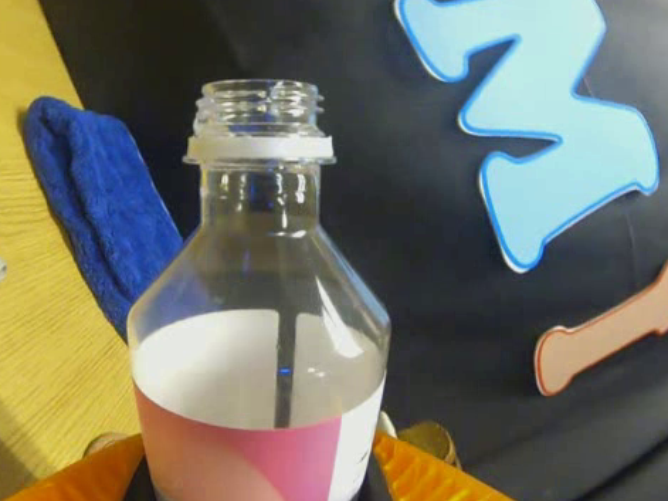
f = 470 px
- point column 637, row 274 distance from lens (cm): 55
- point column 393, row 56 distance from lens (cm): 41
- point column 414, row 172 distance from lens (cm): 45
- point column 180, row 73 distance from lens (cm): 39
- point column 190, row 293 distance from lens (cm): 8
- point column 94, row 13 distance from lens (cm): 36
